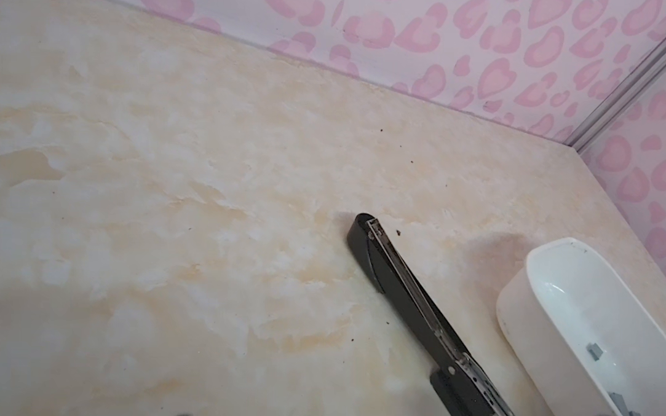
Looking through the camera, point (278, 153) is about 16.4 in away.
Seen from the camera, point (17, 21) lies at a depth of 15.0 in.
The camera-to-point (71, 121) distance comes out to 13.5 in.
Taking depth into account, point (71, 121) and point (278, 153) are 6.4 in apart.
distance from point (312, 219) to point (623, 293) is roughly 13.6 in
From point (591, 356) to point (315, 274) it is 12.7 in.
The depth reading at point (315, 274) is 13.6 in.
